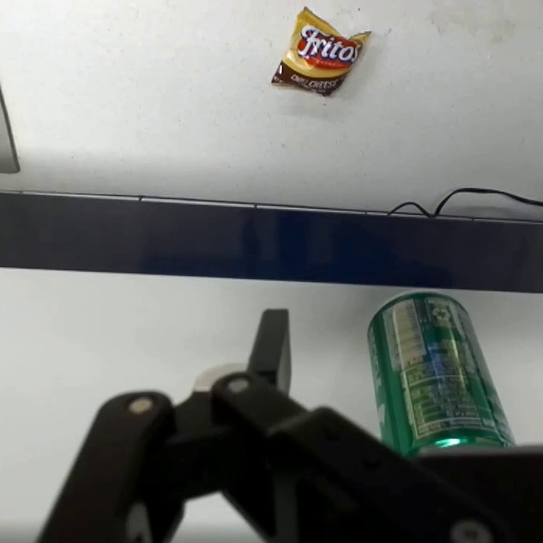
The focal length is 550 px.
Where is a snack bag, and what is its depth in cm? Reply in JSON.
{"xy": [320, 57], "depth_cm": 82.0}
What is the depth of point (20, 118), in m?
0.885
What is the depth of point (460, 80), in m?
0.866
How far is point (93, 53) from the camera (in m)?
0.827
